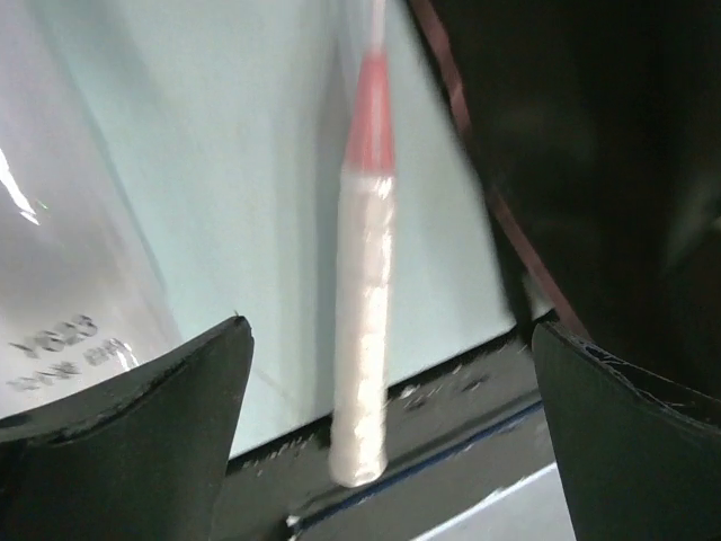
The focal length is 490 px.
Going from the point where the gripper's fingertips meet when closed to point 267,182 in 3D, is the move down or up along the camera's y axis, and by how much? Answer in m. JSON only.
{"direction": "up", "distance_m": 0.056}

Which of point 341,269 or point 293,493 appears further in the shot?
point 293,493

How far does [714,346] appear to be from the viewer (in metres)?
0.204

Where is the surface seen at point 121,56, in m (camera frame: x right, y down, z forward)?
(-0.085, -0.077, 0.179)

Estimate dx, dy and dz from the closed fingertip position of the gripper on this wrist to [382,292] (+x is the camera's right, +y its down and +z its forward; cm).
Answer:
(0.2, -0.8, 7.3)

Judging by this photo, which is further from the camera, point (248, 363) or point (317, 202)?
point (317, 202)

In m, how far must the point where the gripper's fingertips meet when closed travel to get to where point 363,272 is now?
0.070

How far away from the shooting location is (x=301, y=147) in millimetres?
210

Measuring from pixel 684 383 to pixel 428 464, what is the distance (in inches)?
6.04

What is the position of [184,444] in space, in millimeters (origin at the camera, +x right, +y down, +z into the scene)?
(-37, 37, 105)

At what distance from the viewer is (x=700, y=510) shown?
0.063 metres

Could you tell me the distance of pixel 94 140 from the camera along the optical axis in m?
0.186

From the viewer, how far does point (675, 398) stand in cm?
8.3

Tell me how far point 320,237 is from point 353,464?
118 millimetres

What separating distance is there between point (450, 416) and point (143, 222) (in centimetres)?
20.1

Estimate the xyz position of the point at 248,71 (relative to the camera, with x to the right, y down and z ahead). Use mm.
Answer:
(-44, -78, 193)

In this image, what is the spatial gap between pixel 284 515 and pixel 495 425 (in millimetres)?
140

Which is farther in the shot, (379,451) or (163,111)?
(379,451)

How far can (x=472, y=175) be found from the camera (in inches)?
9.47

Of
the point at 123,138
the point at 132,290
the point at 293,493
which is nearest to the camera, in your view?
the point at 123,138

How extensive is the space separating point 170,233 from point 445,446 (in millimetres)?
207

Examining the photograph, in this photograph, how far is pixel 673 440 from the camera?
6.8 cm

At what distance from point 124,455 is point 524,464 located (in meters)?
0.313

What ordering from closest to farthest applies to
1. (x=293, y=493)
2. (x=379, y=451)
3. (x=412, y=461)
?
(x=379, y=451) → (x=293, y=493) → (x=412, y=461)

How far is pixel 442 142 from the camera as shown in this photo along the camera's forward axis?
229mm

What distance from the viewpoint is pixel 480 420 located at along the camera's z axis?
30.4cm

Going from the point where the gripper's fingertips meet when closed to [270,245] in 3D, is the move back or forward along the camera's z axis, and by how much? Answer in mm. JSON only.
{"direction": "forward", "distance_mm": 73}
